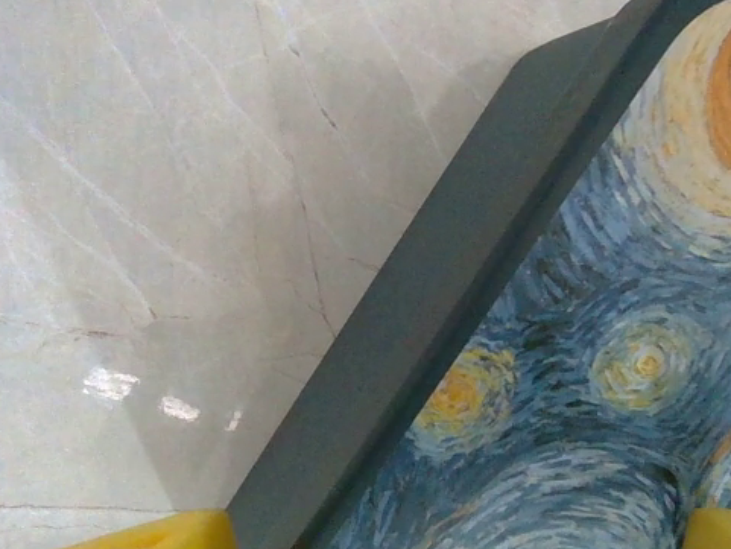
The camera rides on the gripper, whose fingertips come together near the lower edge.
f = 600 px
Question: With a tolerance of 1 inch, is the gripper pointed at the swirl-painted starry-night lid? True or false?
Answer: false

